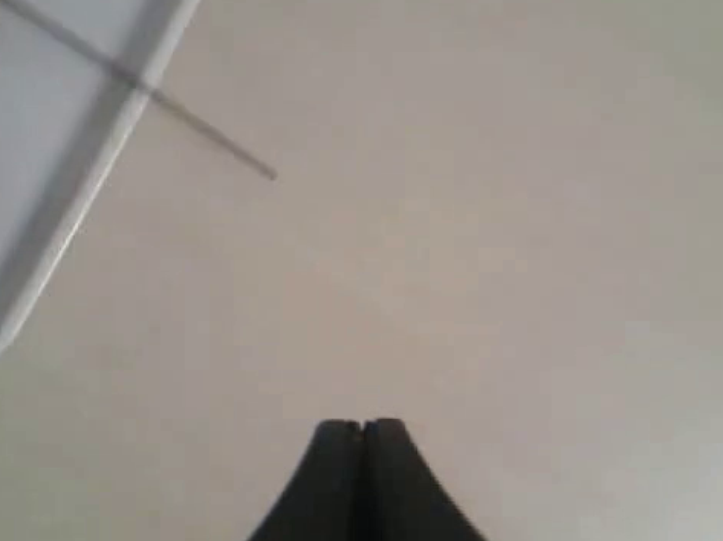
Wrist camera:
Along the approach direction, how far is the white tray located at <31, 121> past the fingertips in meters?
0.199 metres
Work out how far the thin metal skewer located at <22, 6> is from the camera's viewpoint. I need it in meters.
0.297 metres
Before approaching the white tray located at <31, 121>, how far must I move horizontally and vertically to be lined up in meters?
left by 0.126 metres, then up by 0.023 metres
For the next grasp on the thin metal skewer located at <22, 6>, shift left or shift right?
left
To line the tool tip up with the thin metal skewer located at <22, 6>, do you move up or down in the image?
up
